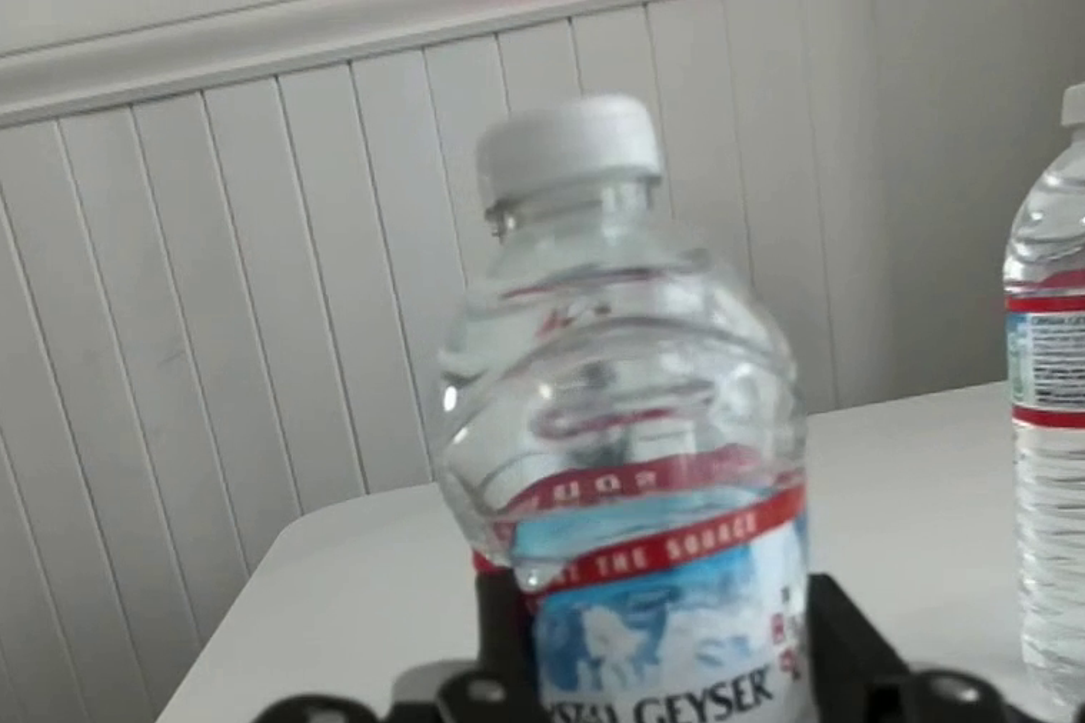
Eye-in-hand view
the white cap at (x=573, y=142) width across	1.2 cm
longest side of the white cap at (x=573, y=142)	2.8 cm
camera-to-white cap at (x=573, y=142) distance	16.0 cm
